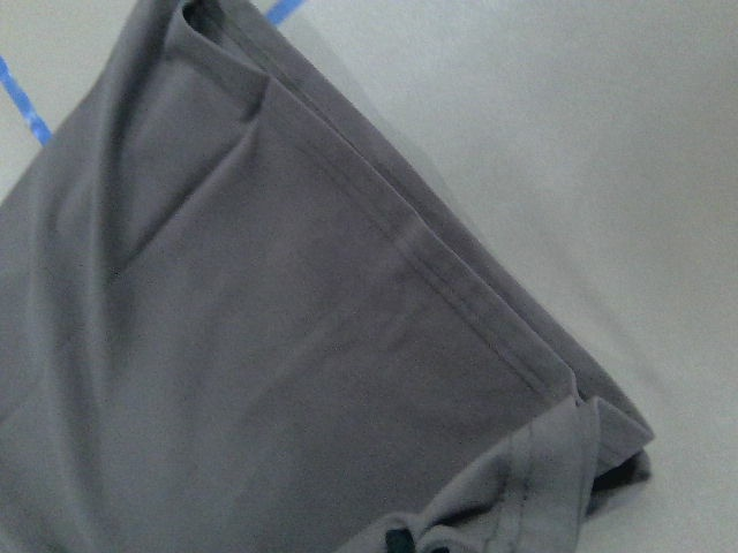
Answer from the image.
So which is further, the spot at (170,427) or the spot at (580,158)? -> spot at (170,427)
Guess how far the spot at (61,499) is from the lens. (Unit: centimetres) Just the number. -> 32.1
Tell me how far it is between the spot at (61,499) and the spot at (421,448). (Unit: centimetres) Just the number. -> 22.4
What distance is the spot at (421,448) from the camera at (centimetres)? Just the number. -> 26.9
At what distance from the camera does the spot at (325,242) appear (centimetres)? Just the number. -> 28.2
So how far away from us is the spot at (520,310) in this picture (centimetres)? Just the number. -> 26.1
